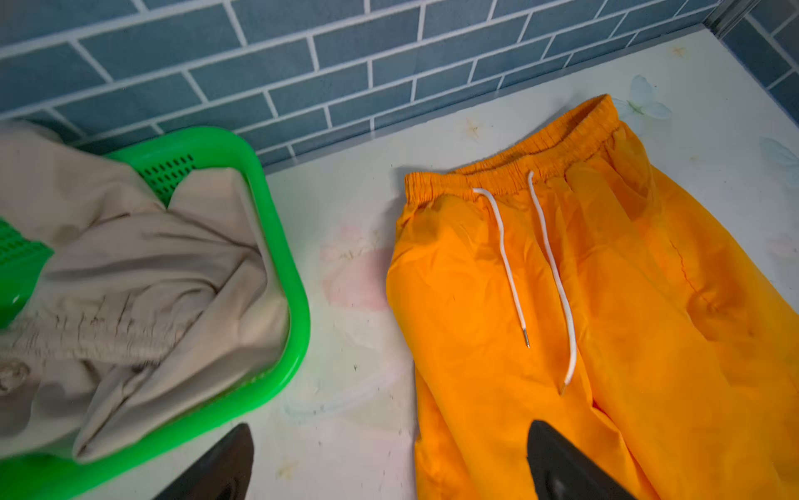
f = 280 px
<question>What's the left-right separation from the fingertips to the green basket @ (294,311), in meters? Roughly is fine.</question>
<answer>left 0.08</answer>
<question>How far ahead of the fingertips, along the approach axis, is the green basket @ (294,311), in meters? Roughly is fine. Digits only.</question>
<answer>0.14</answer>
